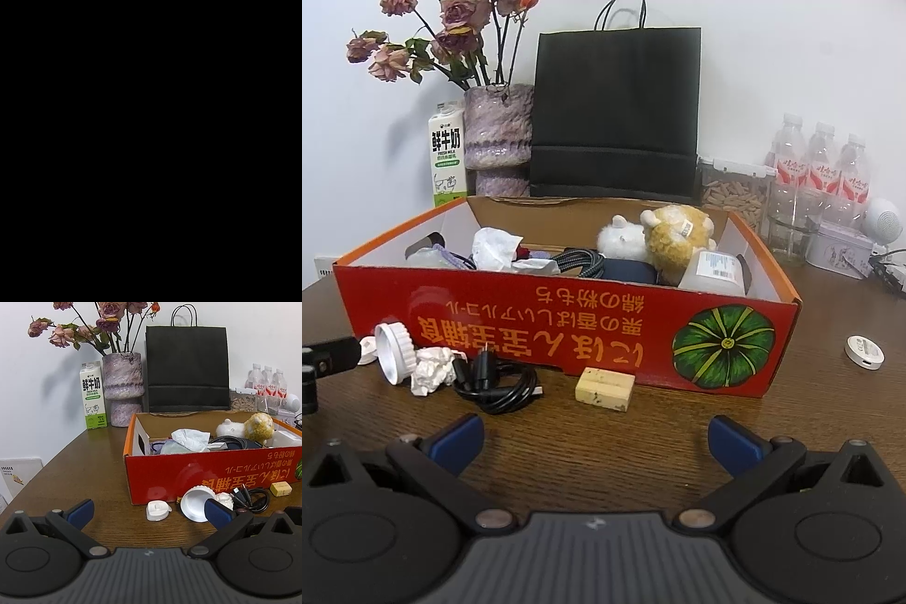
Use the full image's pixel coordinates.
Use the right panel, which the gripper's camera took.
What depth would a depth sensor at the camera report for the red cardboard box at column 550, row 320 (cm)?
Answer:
20 cm or so.
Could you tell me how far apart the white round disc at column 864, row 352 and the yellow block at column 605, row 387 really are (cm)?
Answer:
The distance is about 24 cm.
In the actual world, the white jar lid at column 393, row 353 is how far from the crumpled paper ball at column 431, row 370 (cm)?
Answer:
Estimated: 3 cm.
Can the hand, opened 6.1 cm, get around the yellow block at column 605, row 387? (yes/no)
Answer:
Yes.
